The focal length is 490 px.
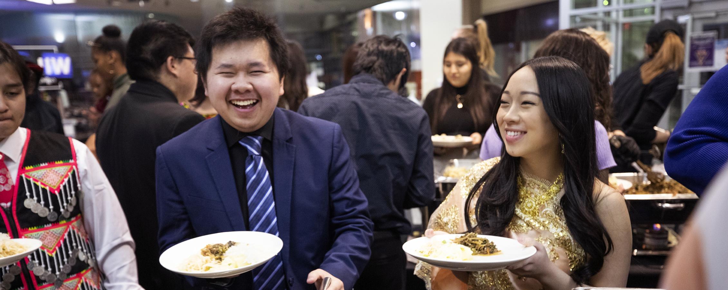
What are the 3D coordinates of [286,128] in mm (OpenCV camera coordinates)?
(-259, -54, 1638)

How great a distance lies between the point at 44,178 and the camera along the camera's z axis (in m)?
1.61

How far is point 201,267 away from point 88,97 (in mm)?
6517

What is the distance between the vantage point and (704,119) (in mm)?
1423

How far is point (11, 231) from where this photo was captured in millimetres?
1556

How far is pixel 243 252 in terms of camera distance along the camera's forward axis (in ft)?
4.35

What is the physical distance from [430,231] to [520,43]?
8.48 metres

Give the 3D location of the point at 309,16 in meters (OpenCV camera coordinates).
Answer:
(-0.85, -2.00, 7.63)

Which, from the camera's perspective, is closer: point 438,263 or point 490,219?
point 438,263

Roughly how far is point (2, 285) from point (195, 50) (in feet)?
3.16

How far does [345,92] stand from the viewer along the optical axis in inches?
103

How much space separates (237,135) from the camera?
1604 millimetres

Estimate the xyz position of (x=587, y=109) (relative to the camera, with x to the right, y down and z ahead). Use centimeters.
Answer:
(68, -11, 149)

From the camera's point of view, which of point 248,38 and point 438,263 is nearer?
point 438,263

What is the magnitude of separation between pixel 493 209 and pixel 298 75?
2.38 m

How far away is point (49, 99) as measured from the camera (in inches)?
256

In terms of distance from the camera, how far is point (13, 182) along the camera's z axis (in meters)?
1.57

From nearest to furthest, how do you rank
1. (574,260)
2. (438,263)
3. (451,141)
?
(438,263) → (574,260) → (451,141)

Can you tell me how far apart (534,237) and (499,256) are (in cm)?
33

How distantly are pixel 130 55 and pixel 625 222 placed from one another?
2.27m

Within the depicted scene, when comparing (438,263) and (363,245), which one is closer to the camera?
(438,263)

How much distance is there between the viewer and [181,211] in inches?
61.6

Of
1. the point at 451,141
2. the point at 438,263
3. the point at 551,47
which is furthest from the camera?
the point at 451,141
